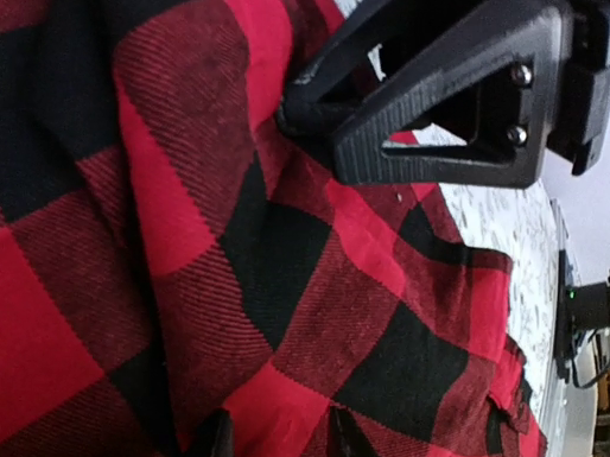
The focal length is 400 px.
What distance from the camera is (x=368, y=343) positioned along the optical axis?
130mm

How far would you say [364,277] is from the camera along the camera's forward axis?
0.447 feet

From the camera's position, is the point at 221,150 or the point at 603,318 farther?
the point at 603,318

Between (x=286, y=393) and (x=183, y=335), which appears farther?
(x=286, y=393)

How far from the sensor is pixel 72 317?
2.95 inches

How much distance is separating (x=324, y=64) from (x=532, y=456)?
0.289 metres

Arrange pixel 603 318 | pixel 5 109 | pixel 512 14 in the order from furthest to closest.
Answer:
pixel 603 318 → pixel 512 14 → pixel 5 109

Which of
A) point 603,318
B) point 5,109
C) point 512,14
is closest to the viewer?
point 5,109

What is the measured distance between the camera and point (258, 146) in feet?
0.392

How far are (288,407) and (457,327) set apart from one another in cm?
10.5

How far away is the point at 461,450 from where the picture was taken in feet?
0.577

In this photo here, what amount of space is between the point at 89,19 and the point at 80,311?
69mm

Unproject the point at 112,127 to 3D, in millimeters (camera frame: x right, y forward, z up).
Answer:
(-42, 80, 22)

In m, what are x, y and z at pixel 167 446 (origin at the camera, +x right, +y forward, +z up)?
(-0.032, 0.083, -0.052)

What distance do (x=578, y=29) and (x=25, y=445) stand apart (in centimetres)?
18.7

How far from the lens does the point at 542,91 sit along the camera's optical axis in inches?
4.18

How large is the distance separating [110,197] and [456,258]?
0.542 ft

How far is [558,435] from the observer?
366 millimetres

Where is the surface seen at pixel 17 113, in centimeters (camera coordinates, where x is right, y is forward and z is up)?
(-6.5, 7.3, 2.6)

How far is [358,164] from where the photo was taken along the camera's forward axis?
10.8 centimetres

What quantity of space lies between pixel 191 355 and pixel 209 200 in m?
0.034

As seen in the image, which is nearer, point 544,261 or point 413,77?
point 413,77

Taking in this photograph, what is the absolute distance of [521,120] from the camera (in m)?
0.112
